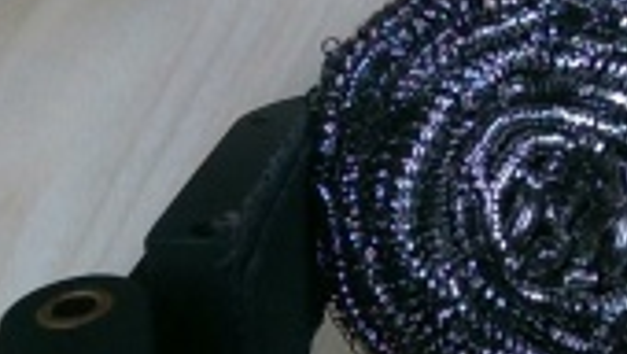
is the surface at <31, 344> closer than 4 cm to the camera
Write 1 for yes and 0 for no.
0
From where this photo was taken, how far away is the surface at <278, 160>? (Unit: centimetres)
Approximately 8.5 cm.
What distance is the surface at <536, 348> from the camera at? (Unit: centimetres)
Approximately 8.2 cm.
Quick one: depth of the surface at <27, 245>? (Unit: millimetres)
Approximately 167 mm.
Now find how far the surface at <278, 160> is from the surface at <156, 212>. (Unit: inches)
Approximately 3.2 in.
